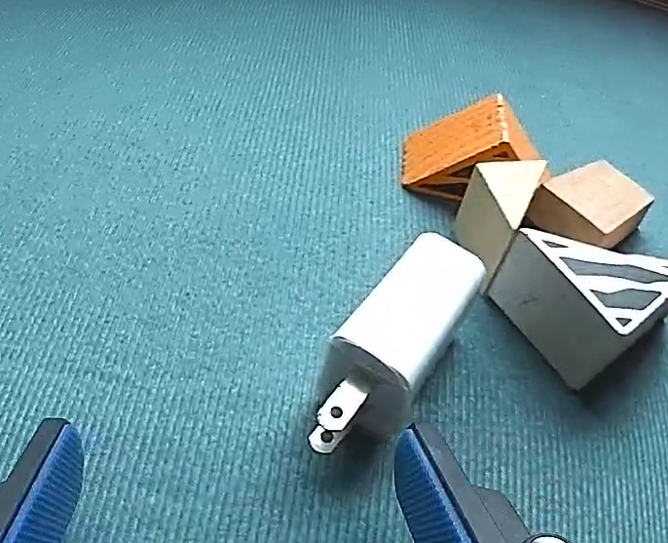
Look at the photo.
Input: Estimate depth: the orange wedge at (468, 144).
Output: Roughly 7.6 in.
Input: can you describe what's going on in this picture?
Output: a white plug-in charger lies on a teal ribbed surface with its prongs pointing toward the camera. a small cluster of blocks, including an orange one and a grey one with a striped face, sits to the right. two blue and black gripper fingers poke in from the bottom.
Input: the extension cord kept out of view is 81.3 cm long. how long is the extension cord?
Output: the extension cord is 81.3 cm long.
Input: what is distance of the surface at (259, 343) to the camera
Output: Roughly 6.1 in.
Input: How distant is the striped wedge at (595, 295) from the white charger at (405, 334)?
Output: Roughly 2.2 in.
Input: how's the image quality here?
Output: a bit soft and grainy, but clear enough
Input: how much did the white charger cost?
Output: i can't tell its price from a photo.
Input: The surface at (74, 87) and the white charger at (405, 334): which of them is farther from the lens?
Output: The surface at (74, 87).
